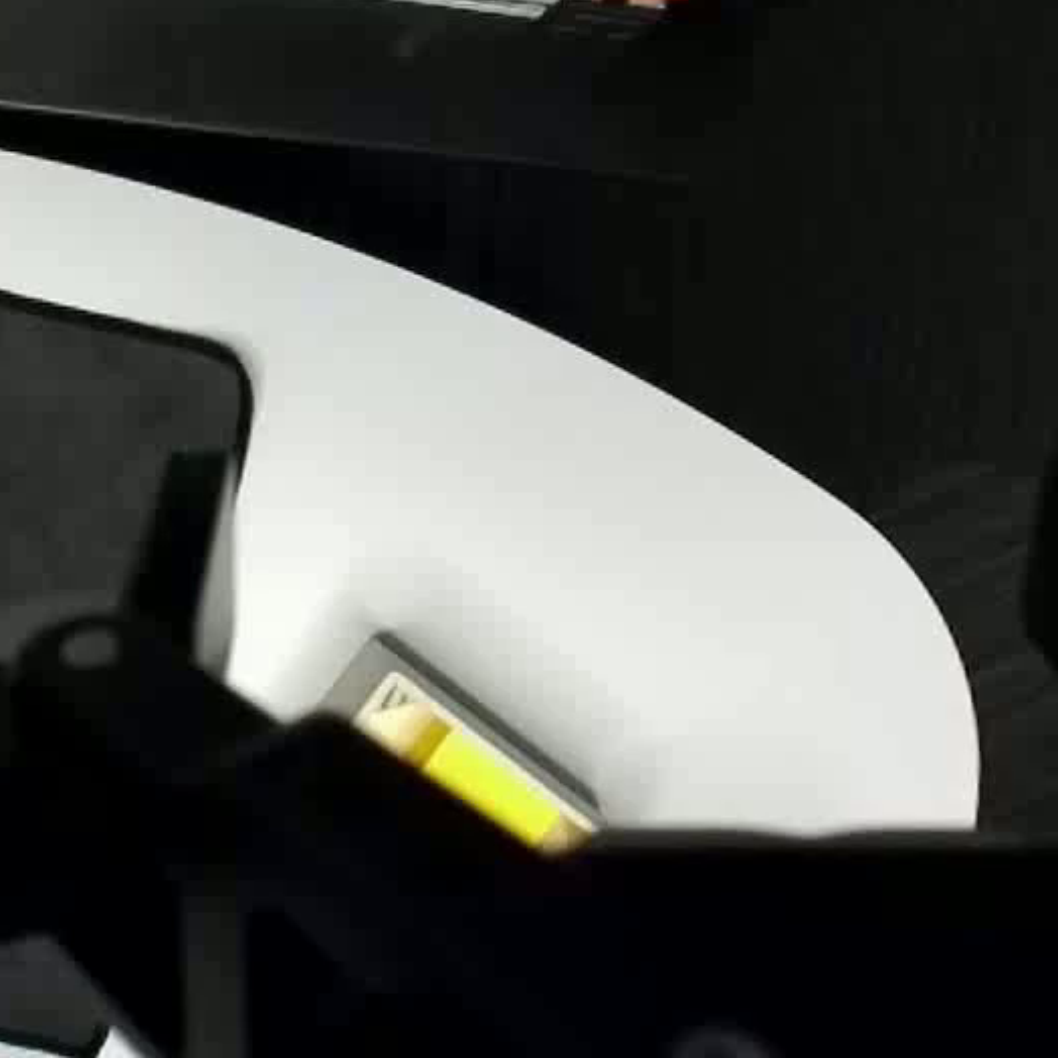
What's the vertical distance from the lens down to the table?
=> Approximately 64.7 cm
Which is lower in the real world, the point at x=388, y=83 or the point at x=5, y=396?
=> The point at x=5, y=396
